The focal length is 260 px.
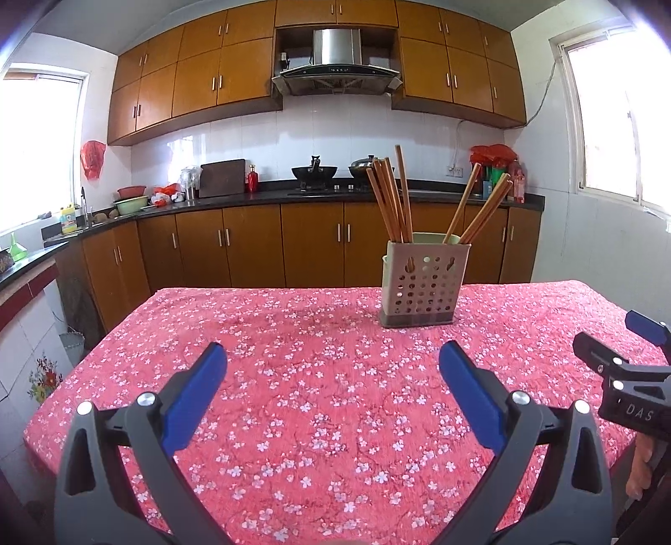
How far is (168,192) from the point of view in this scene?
1.893 m

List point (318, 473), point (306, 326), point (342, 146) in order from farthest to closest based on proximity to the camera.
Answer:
point (342, 146), point (306, 326), point (318, 473)

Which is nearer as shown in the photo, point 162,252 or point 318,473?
point 318,473

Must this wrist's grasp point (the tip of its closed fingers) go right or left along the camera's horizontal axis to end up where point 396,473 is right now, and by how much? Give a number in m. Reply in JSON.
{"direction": "right", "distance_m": 0.056}

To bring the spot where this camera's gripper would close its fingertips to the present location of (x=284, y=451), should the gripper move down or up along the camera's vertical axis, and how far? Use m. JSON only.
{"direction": "down", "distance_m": 0.134}

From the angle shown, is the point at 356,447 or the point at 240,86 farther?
the point at 240,86

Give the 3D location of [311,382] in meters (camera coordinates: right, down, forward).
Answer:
(-0.027, 0.133, 0.296)

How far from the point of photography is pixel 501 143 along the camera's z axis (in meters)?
1.848

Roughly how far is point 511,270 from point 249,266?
6.372 feet

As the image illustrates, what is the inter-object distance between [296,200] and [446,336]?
1309mm

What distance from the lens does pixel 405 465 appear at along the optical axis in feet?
0.596

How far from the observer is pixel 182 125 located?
1.696 m

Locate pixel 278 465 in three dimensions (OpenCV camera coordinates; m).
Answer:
(-0.050, 0.175, 0.183)

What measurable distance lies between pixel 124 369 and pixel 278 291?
35.1 cm

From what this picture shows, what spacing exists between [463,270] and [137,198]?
8.180ft

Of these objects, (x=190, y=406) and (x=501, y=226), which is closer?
(x=190, y=406)

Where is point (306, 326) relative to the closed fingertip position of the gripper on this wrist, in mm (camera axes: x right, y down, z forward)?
(-44, 52, 283)

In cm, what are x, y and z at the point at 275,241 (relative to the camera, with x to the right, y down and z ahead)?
(-36.6, -20.2, 158.5)

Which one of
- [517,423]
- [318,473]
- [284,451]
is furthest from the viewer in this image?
[284,451]

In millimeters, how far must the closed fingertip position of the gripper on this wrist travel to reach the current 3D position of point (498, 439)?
92

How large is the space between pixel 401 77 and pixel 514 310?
1.781 metres

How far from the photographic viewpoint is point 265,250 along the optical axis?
1604mm

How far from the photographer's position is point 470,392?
3.11 inches

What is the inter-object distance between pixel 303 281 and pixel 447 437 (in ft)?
4.960

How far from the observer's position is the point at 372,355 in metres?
0.343

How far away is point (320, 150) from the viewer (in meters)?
1.912

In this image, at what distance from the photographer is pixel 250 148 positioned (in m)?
1.897
